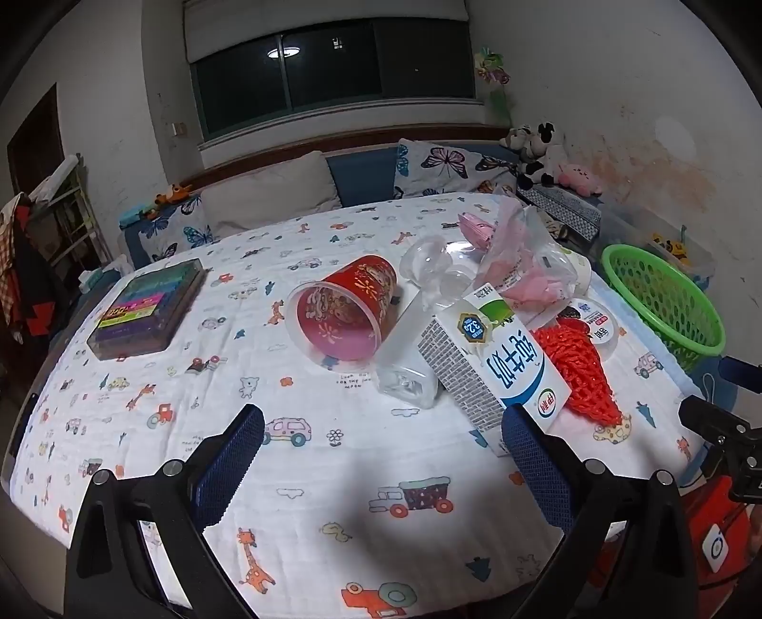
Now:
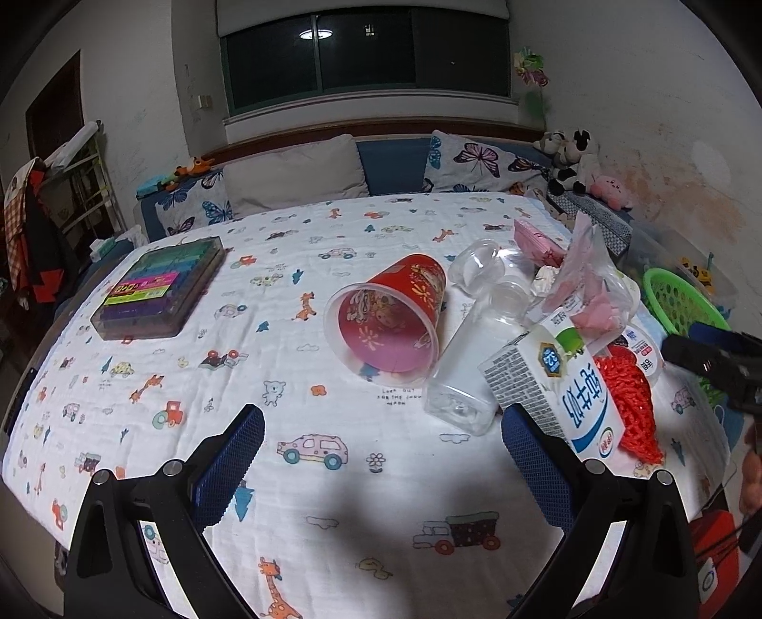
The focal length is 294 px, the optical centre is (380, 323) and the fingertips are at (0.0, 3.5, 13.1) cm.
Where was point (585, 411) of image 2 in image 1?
[516, 373]
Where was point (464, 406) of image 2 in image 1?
[409, 382]
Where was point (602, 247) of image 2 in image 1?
[540, 228]
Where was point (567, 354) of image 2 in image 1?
[493, 322]
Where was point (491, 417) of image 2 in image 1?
[435, 390]
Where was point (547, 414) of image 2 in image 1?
[473, 375]
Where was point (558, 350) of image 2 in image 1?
[482, 319]
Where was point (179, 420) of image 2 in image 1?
[169, 418]
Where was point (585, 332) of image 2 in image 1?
[526, 306]
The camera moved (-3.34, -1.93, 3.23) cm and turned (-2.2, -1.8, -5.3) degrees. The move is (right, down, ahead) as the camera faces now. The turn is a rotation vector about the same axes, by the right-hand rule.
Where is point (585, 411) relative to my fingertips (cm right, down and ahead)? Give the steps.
In image 1: (516, 373)
Lens distortion: too large to triangulate
Estimated depth ~ 14.1 cm
Right of the camera ~ 12.5 cm
Down from the camera ~ 5.3 cm
Offset = (right, down, depth) - fingertips = (12.5, 5.3, 14.1) - (0.0, 3.5, 13.1) = (12.5, 1.8, 1.0) cm
If I closed now, would that point be between the fingertips? no
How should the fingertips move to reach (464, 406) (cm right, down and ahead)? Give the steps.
In image 1: (409, 382)
Lens distortion: too large to triangulate
Estimated depth ~ 19.2 cm
Right of the camera ~ 5.8 cm
Down from the camera ~ 5.7 cm
Offset = (right, down, depth) - fingertips = (5.8, 5.7, 19.2) - (0.0, 3.5, 13.1) = (5.8, 2.2, 6.1) cm
If I closed now, would that point be between the fingertips? no
